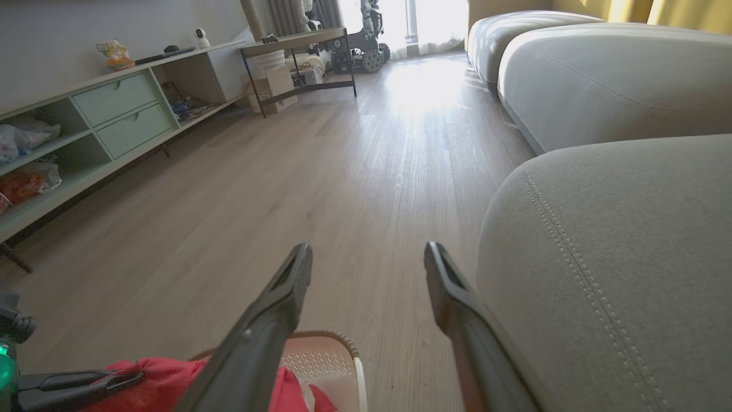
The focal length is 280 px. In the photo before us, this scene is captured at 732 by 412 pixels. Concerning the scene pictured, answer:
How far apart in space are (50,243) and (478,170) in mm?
1738

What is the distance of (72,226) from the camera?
121.3 centimetres

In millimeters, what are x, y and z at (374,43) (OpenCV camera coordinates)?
(93, -1680, 2911)

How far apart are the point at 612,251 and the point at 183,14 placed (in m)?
2.799

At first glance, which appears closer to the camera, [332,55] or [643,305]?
[643,305]

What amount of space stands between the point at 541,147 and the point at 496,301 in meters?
0.689

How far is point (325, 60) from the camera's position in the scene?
121.75 inches

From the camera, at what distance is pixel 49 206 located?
3.423ft

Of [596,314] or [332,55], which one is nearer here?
[596,314]

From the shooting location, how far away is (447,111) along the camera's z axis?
5.128 feet

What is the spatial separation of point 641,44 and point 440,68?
1983 millimetres

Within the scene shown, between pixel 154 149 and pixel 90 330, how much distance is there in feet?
4.876

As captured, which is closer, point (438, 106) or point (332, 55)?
point (438, 106)

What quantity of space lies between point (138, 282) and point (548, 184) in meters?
1.051

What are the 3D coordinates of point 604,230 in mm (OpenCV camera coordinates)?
(211, 21, 247)

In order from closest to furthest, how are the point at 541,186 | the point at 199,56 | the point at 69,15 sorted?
the point at 541,186, the point at 69,15, the point at 199,56

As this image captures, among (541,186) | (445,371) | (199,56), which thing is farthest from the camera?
(199,56)

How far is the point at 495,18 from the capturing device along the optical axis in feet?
6.358

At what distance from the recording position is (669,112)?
45.2 centimetres

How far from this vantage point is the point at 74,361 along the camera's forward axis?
0.641 meters

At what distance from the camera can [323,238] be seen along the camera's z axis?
84.9 cm

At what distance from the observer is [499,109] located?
4.768 feet

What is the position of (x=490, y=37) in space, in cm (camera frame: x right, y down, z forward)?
(68.9, -93.2, 154.9)
